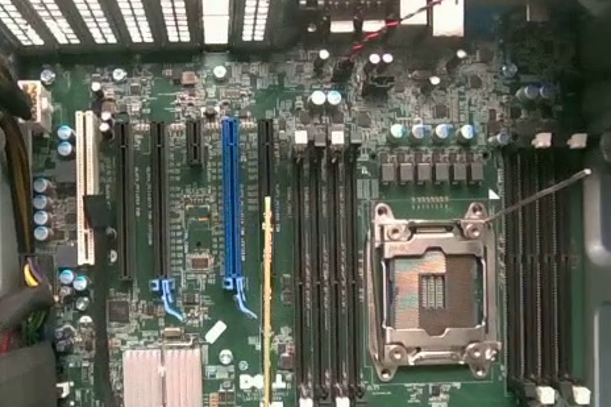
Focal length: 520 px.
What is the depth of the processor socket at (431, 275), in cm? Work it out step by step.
Actual span ≈ 8.3 cm
Edge pixels: (430, 220), (434, 364)
Apparent span = √((434 − 430)² + (364 − 220)²) = 144 px
Distance from the camera = focal length × actual span ÷ apparent span = 520 × 8.3 ÷ 144 = 30.0 cm
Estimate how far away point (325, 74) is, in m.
0.303
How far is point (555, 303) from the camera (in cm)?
30.2
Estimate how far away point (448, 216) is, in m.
0.303
